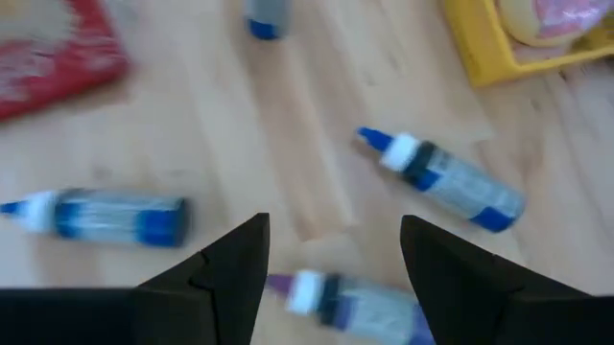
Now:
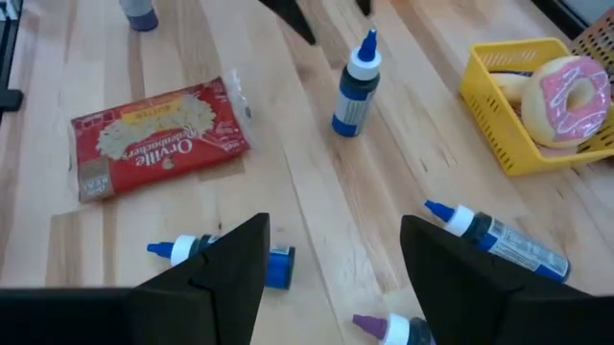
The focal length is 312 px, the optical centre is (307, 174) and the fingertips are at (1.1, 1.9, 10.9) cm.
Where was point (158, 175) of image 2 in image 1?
[8, 110]
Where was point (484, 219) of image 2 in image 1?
[426, 151]
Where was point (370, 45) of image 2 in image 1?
out of view
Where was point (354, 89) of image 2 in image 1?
out of view
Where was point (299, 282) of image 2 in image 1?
[200, 234]
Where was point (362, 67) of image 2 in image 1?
out of view
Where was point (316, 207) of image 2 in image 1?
[223, 141]
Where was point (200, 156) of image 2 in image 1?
[62, 80]
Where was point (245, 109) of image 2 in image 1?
[123, 6]
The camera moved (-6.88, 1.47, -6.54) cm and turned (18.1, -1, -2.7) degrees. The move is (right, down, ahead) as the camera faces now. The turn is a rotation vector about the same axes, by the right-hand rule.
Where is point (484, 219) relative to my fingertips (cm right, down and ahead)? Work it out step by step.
In image 1: (426, 151)
Lens distortion: small
Corrected for the turn = (426, 151) rotated by (-18.1, 1, 2.7) degrees = (435, 257)
Disparity in x = 435 - 484 = -49 px
Pixels from centre = 435 - 307 = 128 px
Depth = (focal length · move right - pixels from centre · move ahead) / disparity = (312 · (-6.88) - 128 · (-6.54)) / (-49) = (-2146.56 - (-837.12)) / (-49) = -1309.44 / (-49) = 26.7 cm
Right of the camera ≈ 15.3 cm
Down from the camera ≈ 3.9 cm
From the fingertips = (right, down, depth) - fingertips = (15.3, 3.9, 26.7) - (1.1, 1.9, 10.9) = (14.2, 2.0, 15.8) cm
Between the fingers? no
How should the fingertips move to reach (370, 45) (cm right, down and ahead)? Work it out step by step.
In image 1: out of view, so can't triangulate
Depth ≈ 25.3 cm
Right of the camera ≈ 5.2 cm
Down from the camera ≈ -10.6 cm
From the fingertips = (right, down, depth) - fingertips = (5.2, -10.6, 25.3) - (1.1, 1.9, 10.9) = (4.1, -12.5, 14.4) cm
Between the fingers? no
